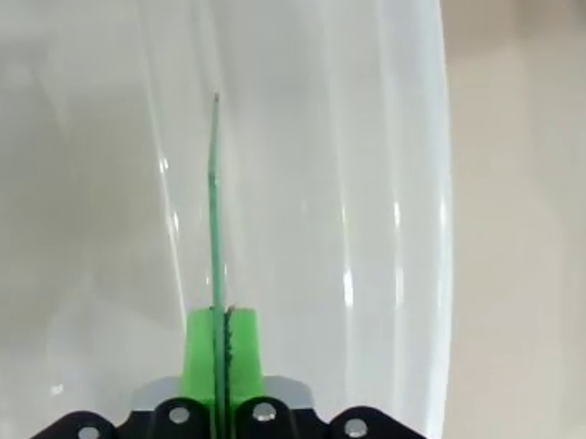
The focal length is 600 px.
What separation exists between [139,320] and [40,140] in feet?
0.263

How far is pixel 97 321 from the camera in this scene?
22.0 centimetres

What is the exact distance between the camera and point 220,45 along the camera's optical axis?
8.48 inches

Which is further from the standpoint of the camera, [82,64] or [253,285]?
[253,285]

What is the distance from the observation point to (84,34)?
0.627ft

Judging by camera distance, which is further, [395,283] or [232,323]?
[395,283]

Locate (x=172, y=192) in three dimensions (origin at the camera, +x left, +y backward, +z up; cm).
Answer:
(4.5, -22.0, 1.0)

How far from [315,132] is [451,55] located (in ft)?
0.271

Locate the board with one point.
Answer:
[215,205]

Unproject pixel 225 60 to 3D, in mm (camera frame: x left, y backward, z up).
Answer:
(25, -218, 59)

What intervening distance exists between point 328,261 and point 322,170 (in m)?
0.042

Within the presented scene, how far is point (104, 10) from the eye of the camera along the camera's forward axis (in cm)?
19.2

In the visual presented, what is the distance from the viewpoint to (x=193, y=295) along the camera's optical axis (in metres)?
0.238

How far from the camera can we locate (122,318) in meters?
0.224

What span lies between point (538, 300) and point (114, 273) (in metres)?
0.263

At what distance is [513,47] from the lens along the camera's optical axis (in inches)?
11.46

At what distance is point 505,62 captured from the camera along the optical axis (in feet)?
0.953

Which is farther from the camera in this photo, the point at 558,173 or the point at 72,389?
the point at 558,173
